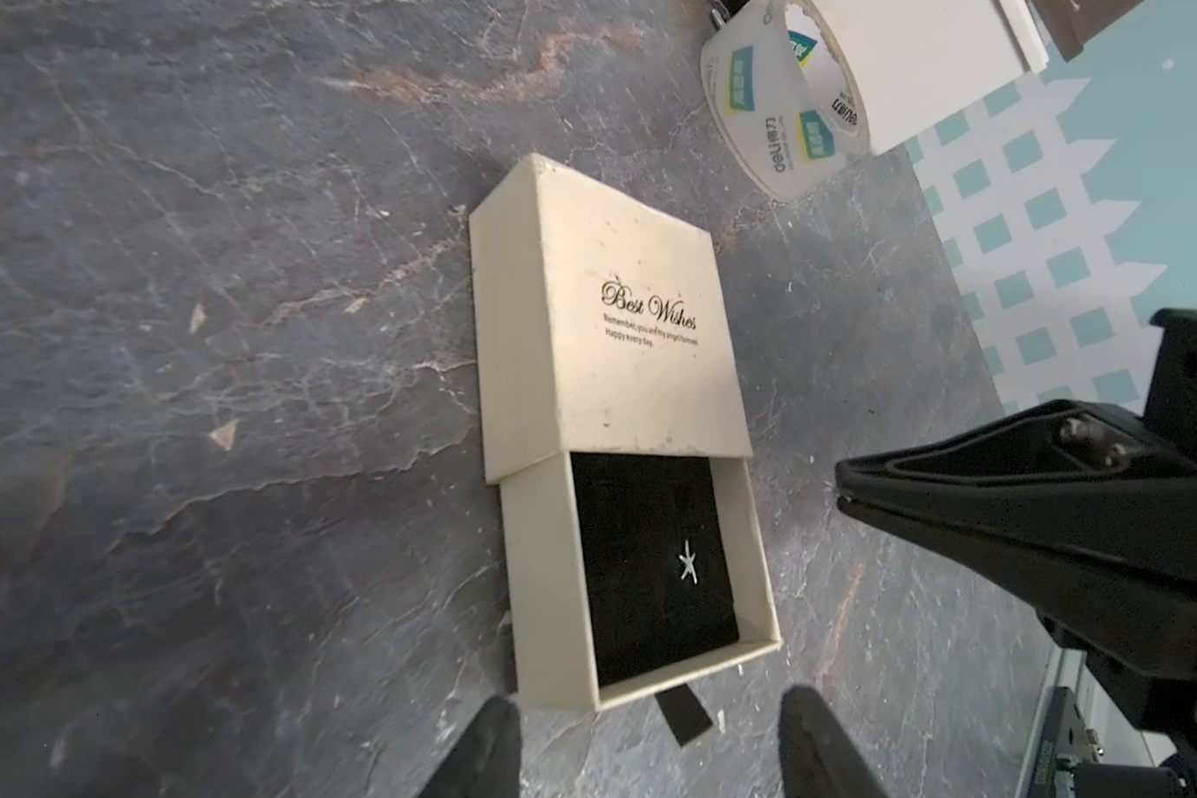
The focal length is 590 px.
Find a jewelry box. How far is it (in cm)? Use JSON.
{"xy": [609, 323], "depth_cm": 16.1}
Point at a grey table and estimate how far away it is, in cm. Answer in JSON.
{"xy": [165, 343], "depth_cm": 11.9}
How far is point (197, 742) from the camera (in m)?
0.105
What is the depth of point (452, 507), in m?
0.151
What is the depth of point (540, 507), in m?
0.146
